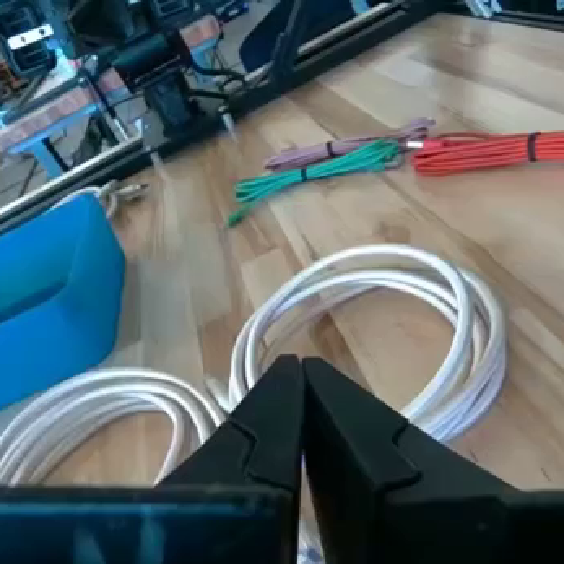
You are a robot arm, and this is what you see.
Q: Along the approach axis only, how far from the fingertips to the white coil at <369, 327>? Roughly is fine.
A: About 7 in
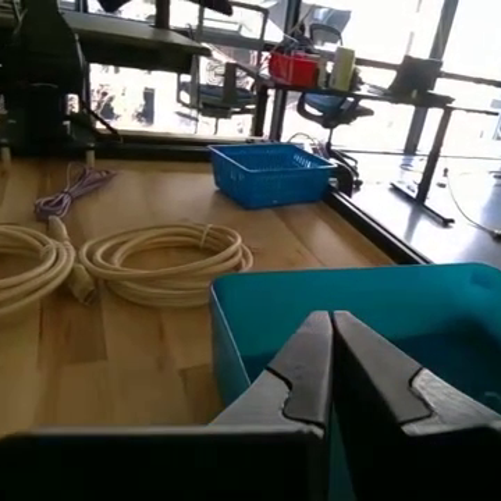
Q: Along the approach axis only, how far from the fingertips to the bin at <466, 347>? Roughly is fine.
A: About 9 in
